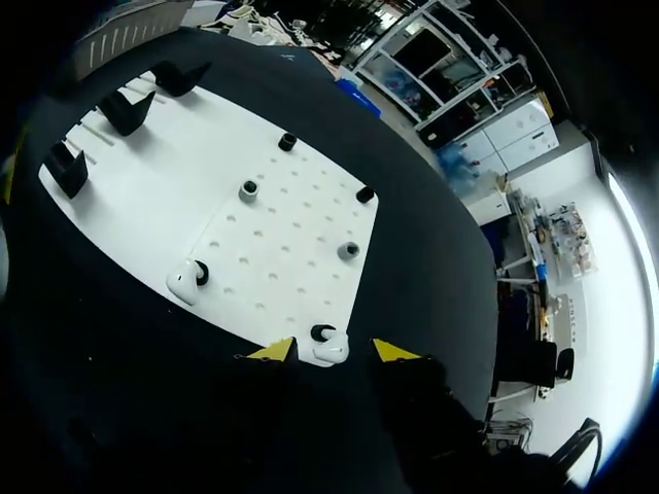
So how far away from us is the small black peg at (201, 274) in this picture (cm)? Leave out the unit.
9.2
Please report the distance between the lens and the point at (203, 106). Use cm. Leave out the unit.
12.5
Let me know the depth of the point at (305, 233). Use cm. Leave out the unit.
14.6
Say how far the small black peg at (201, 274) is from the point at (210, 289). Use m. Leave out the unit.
0.016
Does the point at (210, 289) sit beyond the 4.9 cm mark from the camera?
Yep
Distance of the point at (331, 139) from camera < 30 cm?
Yep
